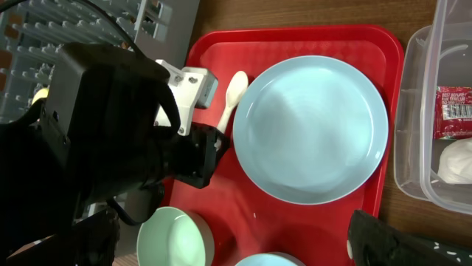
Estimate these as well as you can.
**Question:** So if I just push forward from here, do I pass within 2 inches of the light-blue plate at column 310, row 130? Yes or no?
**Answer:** No.

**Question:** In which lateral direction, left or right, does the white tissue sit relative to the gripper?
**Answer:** That's right.

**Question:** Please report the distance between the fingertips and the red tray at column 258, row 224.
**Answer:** 10 inches from the fingertips.

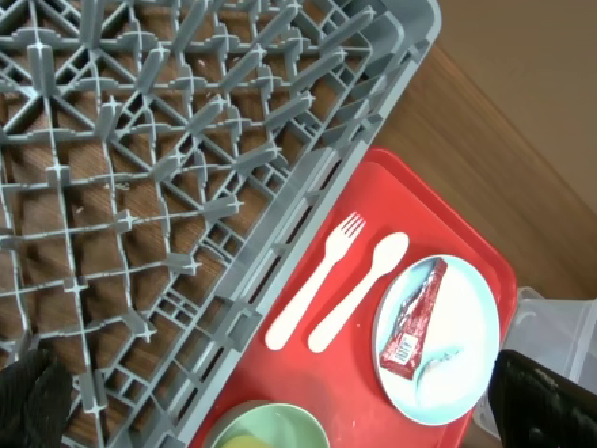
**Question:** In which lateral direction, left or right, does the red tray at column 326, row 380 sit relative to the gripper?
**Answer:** That's right.

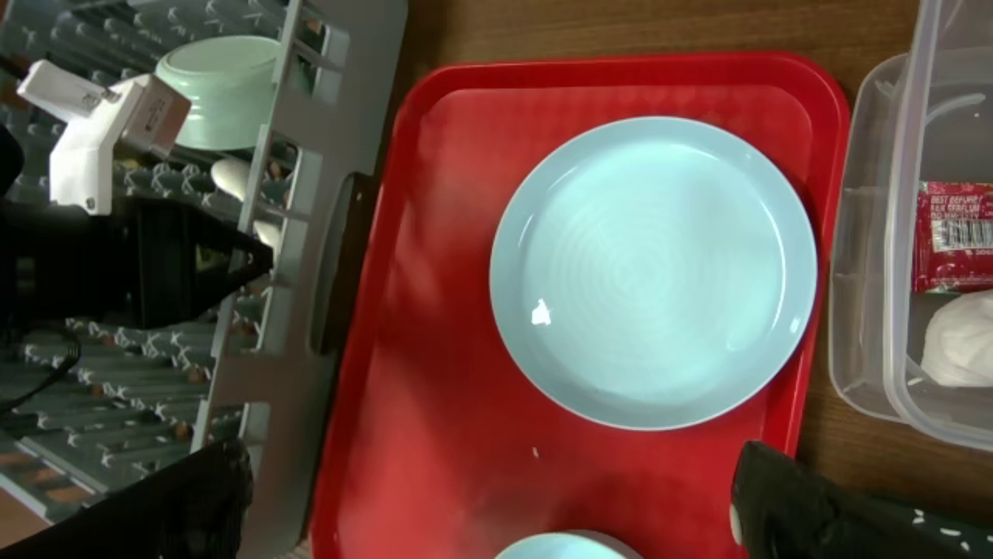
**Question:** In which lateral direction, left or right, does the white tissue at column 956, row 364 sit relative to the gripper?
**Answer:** That's right.

